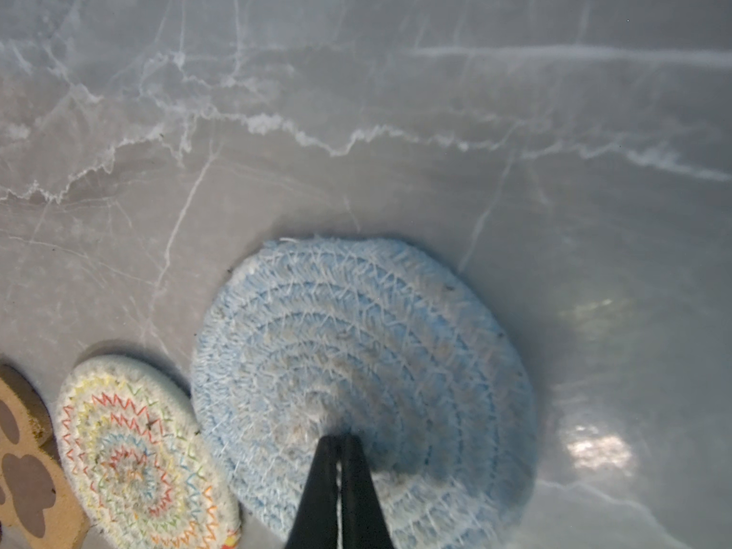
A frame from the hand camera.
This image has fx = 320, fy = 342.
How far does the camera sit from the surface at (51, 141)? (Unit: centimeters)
Roughly 11.5 cm.
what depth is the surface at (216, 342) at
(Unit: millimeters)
The surface at (216, 342) sits about 102 mm away.
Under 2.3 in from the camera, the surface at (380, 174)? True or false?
False.
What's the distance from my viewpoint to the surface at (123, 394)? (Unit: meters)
About 0.125 m.
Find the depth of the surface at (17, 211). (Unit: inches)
Roughly 5.1 in.
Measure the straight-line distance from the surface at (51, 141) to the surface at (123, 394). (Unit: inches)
About 3.8 in.
